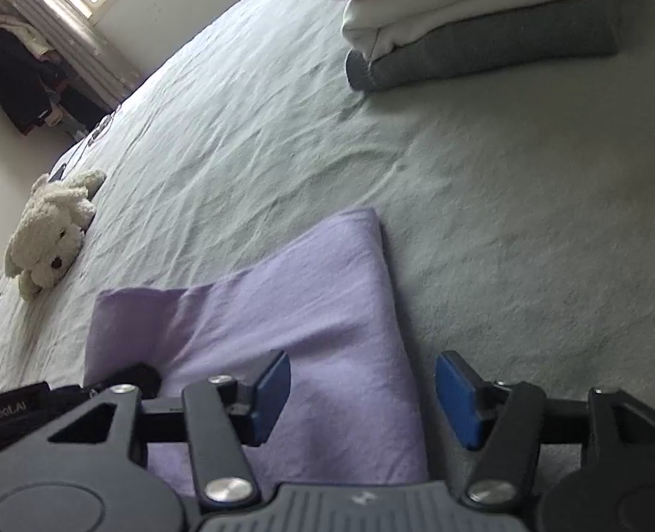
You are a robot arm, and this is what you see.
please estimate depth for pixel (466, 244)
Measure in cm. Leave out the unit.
19
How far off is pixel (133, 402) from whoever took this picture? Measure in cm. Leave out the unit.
8
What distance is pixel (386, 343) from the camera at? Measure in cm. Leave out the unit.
15
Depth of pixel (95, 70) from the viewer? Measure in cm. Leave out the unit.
225
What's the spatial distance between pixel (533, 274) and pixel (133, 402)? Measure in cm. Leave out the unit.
14
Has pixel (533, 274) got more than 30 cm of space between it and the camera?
no
